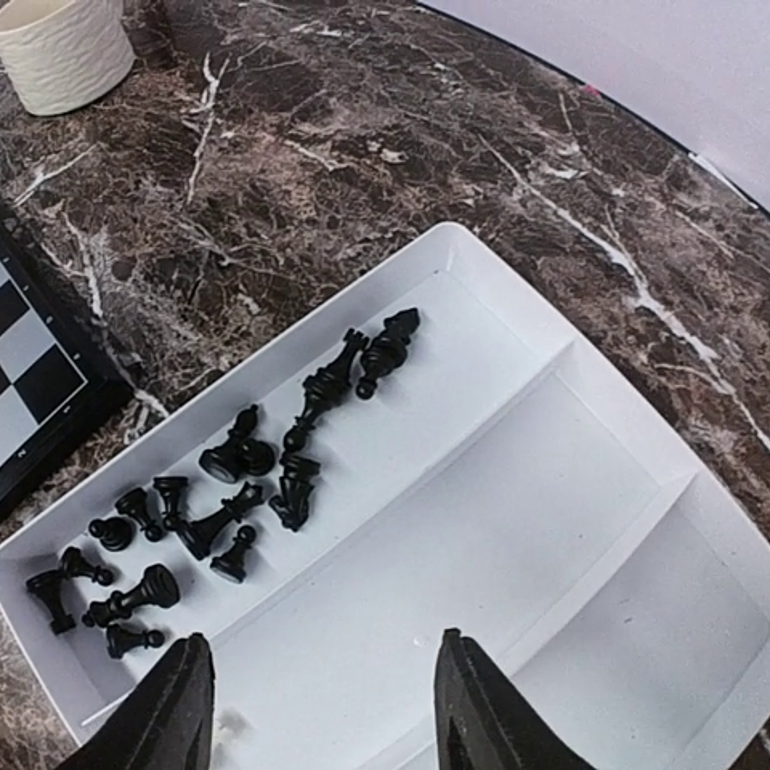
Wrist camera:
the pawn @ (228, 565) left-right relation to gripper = left
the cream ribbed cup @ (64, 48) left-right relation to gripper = left
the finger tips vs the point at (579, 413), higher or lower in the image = lower
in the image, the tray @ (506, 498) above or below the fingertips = above
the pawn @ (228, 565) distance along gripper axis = 9.7 centimetres
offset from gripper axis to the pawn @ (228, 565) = left: 3.8 centimetres / down: 6.9 centimetres
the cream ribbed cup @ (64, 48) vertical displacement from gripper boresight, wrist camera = up: 17.0 centimetres
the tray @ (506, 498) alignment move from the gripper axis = right: 7.9 centimetres / down: 5.4 centimetres
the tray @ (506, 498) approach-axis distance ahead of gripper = 12.1 centimetres
